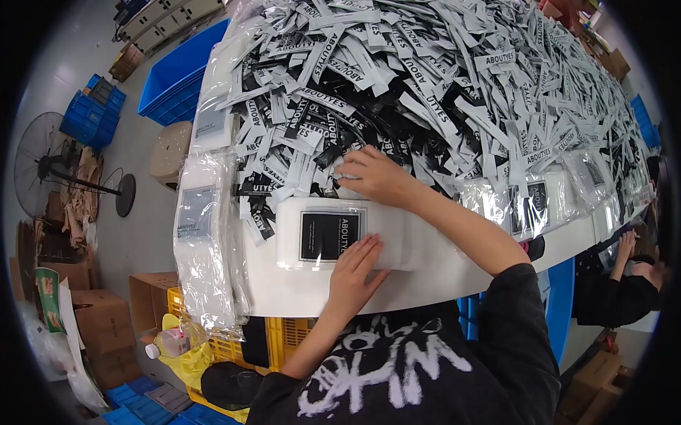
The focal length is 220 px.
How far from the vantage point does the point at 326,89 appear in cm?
32.8

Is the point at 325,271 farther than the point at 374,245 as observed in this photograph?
Yes

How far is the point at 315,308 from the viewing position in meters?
0.389

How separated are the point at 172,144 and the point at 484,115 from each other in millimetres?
1161

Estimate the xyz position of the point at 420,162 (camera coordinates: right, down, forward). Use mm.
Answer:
(143, -89, 366)

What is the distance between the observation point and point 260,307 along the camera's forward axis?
384 mm

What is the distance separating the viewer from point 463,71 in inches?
11.68

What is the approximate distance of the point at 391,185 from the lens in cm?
30.6

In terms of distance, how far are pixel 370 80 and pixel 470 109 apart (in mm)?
170

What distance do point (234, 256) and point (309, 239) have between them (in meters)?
0.153

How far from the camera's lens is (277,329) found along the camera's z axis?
44.6 centimetres

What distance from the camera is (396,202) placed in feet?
1.014

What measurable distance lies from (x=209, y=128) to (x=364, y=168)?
0.339 metres

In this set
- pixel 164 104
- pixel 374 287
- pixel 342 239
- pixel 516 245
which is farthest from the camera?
pixel 164 104

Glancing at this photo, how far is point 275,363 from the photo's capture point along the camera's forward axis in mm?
436

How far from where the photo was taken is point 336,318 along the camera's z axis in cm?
31.5

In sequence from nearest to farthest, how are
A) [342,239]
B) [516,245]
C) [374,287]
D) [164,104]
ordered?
[516,245] → [374,287] → [342,239] → [164,104]

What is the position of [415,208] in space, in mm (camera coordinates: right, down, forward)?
(107, -6, 303)

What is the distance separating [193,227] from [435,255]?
1.417 feet

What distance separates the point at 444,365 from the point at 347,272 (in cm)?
19.5

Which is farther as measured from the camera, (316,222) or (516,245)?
(316,222)

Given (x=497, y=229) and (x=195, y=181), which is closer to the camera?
(x=497, y=229)

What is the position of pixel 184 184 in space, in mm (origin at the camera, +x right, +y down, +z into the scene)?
(-303, -55, 346)
